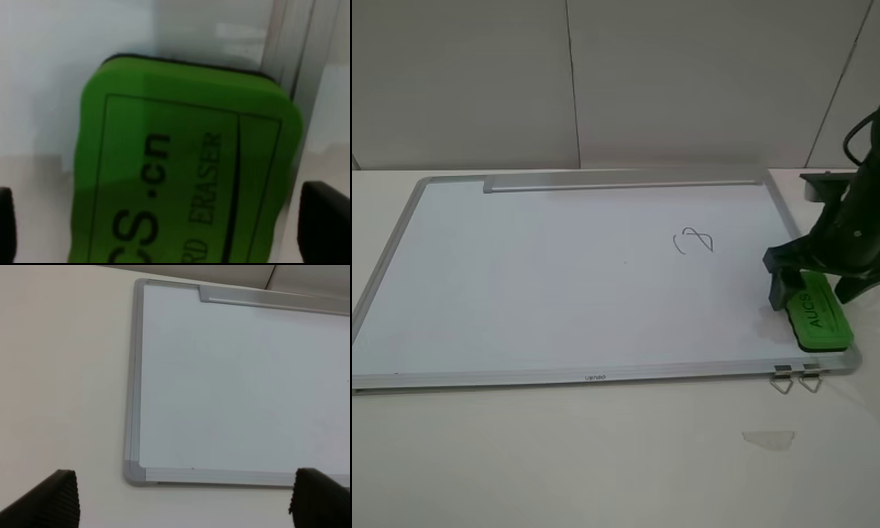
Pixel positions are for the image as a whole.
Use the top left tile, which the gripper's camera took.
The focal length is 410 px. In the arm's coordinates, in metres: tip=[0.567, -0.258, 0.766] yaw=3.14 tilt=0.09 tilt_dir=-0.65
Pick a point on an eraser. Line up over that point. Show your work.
Eraser: pixel (184, 167)
Spot straight below the gripper: (153, 199)
Error right in the image ≈ 0.009 m
Error up in the image ≈ 0.011 m
Image right, in the arm's axes = (cos(yaw), sin(yaw)) = (cos(3.14), sin(3.14)) = (-1.000, 0.002)
Image up, in the arm's axes = (-sin(yaw), cos(yaw)) = (-0.002, -1.000)
Move = error right * image right + error up * image up = 0.009 * (-1.000, 0.002) + 0.011 * (-0.002, -1.000) = (-0.009, -0.011) m
Goal = tip + move = (0.567, -0.258) + (-0.009, -0.011) = (0.558, -0.269) m
Length of the move = sqrt((-0.009)^2 + (-0.011)^2) = 0.014 m
Lined up to begin with (within 0.02 m)? 0.014 < 0.02, so yes
